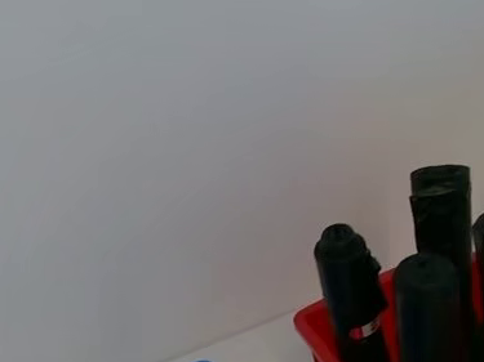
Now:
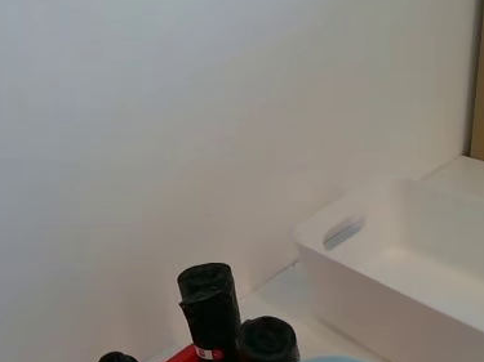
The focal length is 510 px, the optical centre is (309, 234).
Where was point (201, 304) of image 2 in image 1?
[433, 201]
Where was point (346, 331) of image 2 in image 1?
out of view
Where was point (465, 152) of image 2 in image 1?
out of view
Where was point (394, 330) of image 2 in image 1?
out of view
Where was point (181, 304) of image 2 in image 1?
[411, 198]
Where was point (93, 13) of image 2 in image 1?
out of view
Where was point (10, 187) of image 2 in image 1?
[262, 73]
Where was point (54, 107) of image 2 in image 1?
out of view
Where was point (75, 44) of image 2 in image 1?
out of view
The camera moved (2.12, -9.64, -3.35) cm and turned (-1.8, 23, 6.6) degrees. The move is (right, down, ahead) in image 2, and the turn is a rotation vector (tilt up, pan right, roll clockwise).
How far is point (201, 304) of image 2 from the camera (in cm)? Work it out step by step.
In image 1: (433, 201)
Lens distortion: small
With the camera's turn undone = (433, 201) rotated by (1.8, -23, -6.6) degrees = (220, 183)
Disparity in y = 183 - 304 = -121 px
Pixels from centre = 183 - 234 = -51 px
Depth = (focal length · move down - pixels from centre · move ahead) / disparity = (510 · (-9.64) - (-51) · (-3.35)) / (-121) = (-4916.4 - 170.85) / (-121) = -5087.25 / (-121) = 42.0 cm
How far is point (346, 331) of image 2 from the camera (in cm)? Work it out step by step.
In image 1: out of view, so can't triangulate
Estimated depth ≈ 56.3 cm
